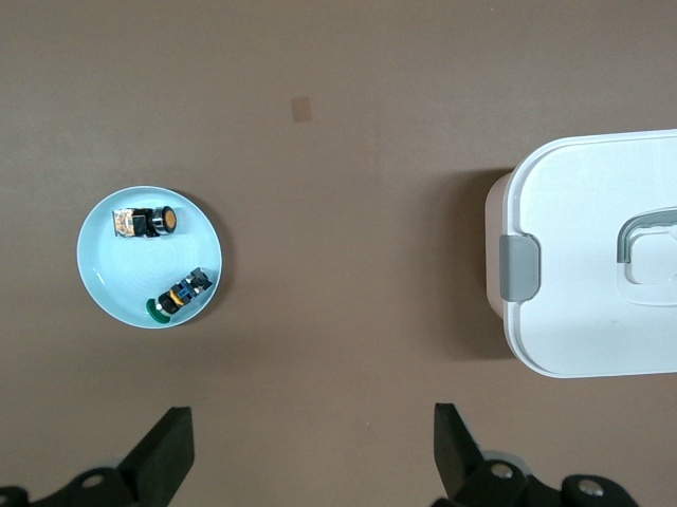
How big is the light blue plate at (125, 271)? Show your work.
Real size ≈ 18.4 cm
Edge pixels: (77, 257), (221, 257)
Size in pixels = 221 - 77 = 144 px
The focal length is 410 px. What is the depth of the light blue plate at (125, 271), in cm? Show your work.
Depth = focal length * real size / size in pixels = 410 * 18.4 / 144 = 52.4 cm
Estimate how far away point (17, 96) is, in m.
0.512
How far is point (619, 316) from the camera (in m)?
0.395
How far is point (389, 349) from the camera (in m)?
0.562
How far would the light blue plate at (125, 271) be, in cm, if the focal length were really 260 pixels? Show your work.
Depth = focal length * real size / size in pixels = 260 * 18.4 / 144 = 33.2 cm
